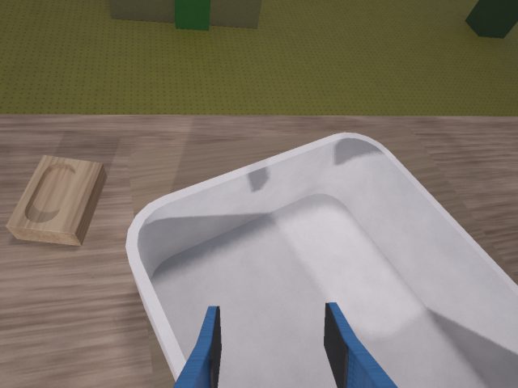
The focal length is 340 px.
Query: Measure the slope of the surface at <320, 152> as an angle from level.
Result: 90 degrees
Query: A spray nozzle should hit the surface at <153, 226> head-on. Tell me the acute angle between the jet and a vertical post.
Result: 90 degrees
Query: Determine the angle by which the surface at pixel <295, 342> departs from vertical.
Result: 90 degrees
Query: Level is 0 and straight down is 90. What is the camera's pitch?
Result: 54 degrees
